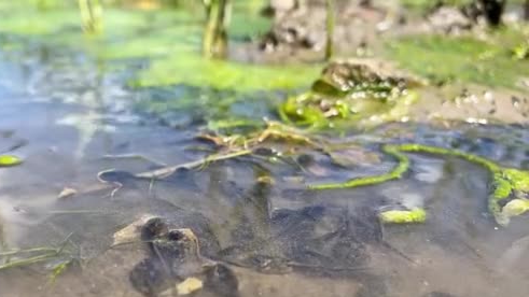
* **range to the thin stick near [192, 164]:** 0.337 m
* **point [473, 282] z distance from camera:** 0.266 m
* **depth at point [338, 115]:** 0.397 m
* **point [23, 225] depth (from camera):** 0.293 m
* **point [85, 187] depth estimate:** 0.319 m
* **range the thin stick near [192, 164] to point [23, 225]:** 0.075 m
